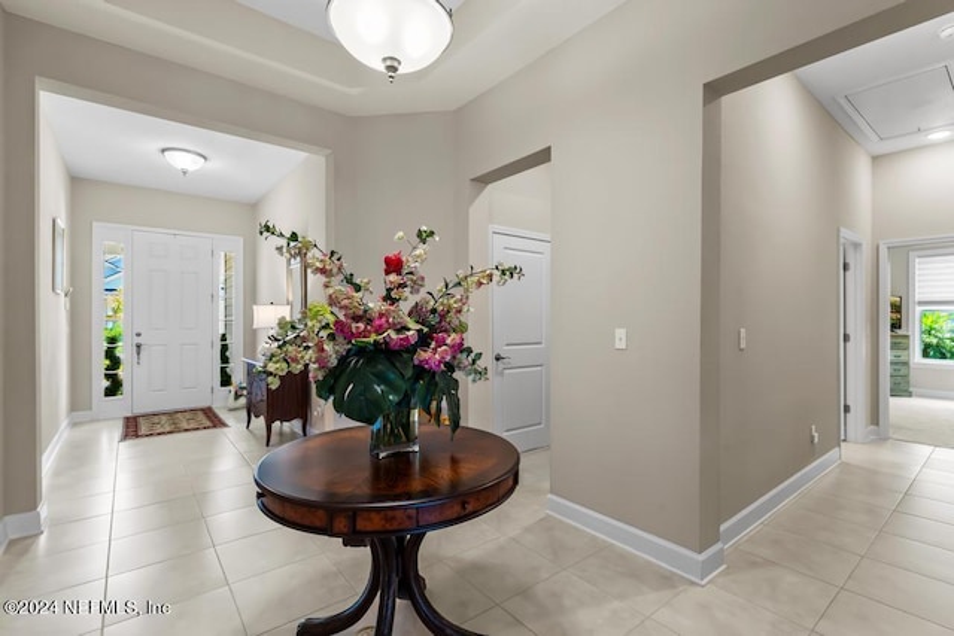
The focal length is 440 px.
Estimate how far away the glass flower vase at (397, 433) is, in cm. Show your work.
Opposite edges: (370, 454), (418, 410)
Physical size ≈ 23.2 cm
Size in pixels = √((418 - 370)² + (454 - 410)²) = 65 px
Distance from the camera = focal length · physical size / size in pixels = 440 · 23.2 / 65 = 157.0 cm
